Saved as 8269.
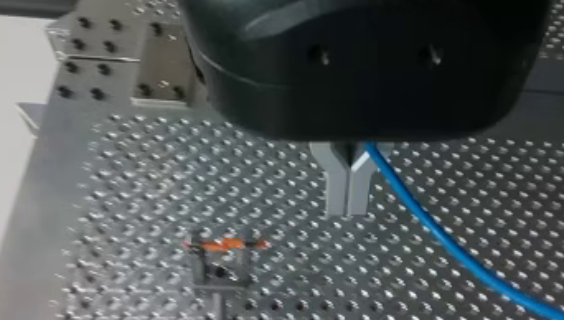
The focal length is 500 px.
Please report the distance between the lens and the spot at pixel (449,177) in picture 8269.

The spot at pixel (449,177) in picture 8269 sits about 46.3 cm away.

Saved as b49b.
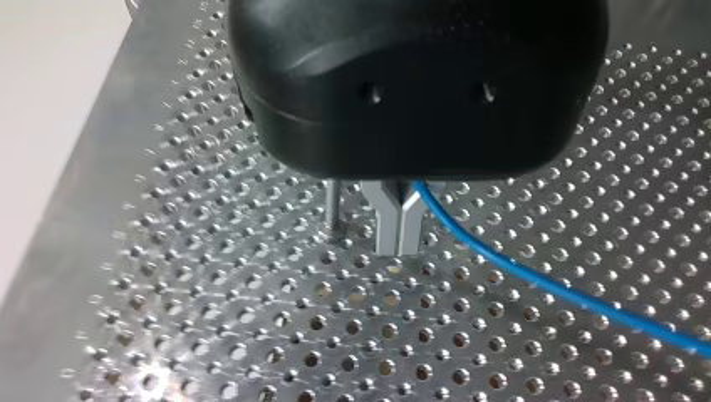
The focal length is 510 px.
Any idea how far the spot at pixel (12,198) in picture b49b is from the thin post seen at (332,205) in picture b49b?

That's roughly 20.5 cm.

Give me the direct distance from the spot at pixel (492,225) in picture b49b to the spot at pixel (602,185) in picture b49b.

About 8.4 cm.

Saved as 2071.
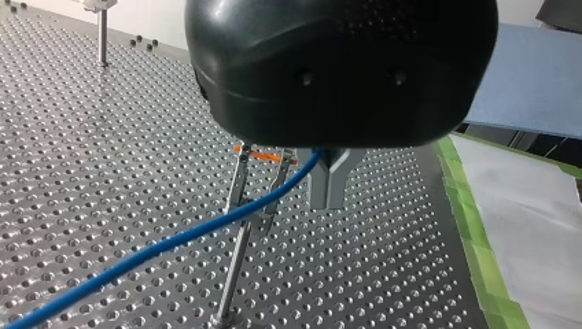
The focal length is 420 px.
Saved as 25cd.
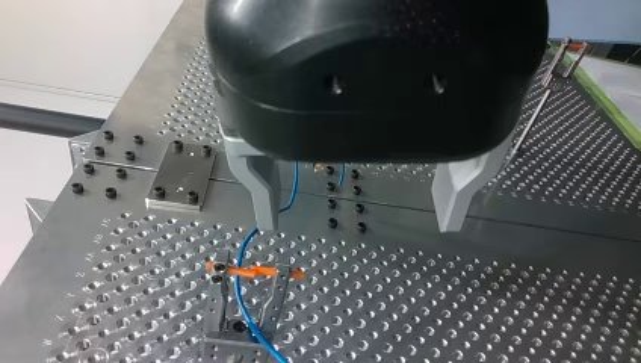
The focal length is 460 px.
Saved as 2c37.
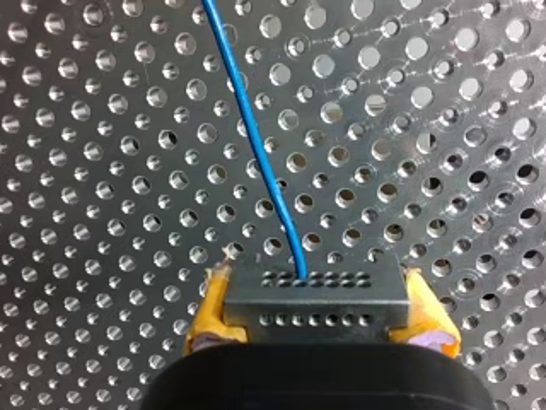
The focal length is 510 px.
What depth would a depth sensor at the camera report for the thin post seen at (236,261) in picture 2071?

Around 29.8 cm.

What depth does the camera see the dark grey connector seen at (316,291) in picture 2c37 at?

I'd estimate 11.3 cm.

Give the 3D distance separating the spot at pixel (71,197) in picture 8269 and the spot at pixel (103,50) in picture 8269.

Looks like 16.3 cm.

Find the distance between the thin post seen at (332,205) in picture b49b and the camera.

It's about 28.1 cm away.

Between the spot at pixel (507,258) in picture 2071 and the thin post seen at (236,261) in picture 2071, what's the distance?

Straight line: 37.6 cm.

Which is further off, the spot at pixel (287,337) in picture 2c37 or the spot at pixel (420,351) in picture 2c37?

Probably the spot at pixel (287,337) in picture 2c37.

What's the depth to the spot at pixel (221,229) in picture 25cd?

42.7 cm, roughly.

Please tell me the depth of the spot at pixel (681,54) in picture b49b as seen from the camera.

Approximately 40.2 cm.

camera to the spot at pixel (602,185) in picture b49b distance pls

Depth: 33.8 cm.

